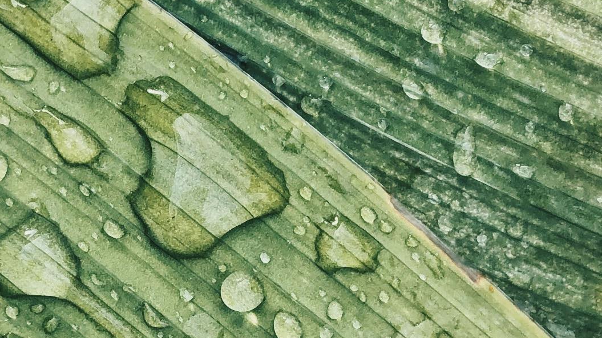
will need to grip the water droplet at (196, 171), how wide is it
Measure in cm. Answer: 0.8 cm
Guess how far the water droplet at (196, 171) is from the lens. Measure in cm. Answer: 11.4 cm
